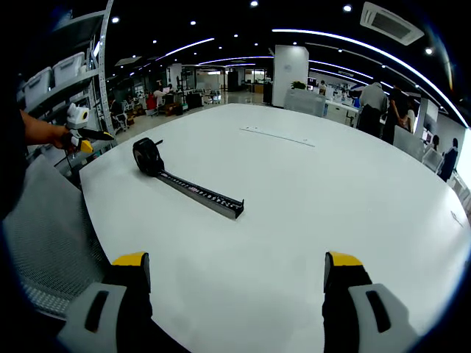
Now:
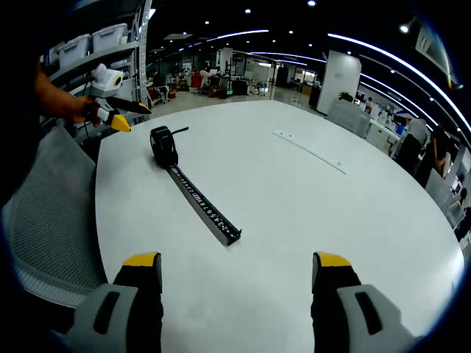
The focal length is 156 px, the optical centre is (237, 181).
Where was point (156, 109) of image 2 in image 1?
[118, 138]
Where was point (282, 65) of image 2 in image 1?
[231, 69]
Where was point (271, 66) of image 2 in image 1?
[220, 73]
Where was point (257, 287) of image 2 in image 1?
[276, 244]
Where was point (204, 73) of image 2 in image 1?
[158, 93]
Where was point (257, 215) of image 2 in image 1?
[251, 190]
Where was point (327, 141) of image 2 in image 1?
[290, 125]
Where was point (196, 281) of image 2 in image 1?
[220, 257]
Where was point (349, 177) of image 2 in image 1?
[318, 148]
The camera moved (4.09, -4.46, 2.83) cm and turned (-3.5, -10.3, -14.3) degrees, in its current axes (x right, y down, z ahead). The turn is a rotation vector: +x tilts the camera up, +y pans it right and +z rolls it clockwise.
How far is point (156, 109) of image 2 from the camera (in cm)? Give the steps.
In image 1: (118, 138)
Lens distortion: too large to triangulate
Estimated depth ≈ 318.1 cm
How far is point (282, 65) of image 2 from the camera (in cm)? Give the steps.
In image 1: (231, 69)
Lens distortion: too large to triangulate
Estimated depth ≈ 460.6 cm
